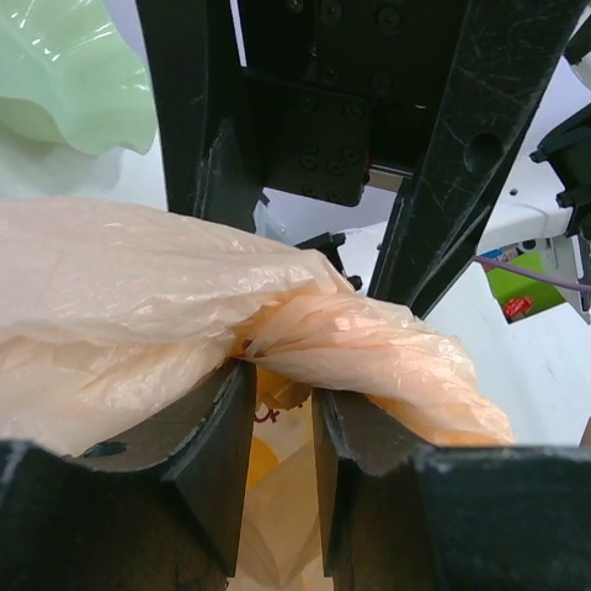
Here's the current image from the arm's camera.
Input: Would you say the pale green wavy bowl at 48,67 is left or right of the gripper?
Output: left
Input: Say the depth of the pale green wavy bowl at 48,67. Measure in centimeters. Just the number.
Output: 43.6
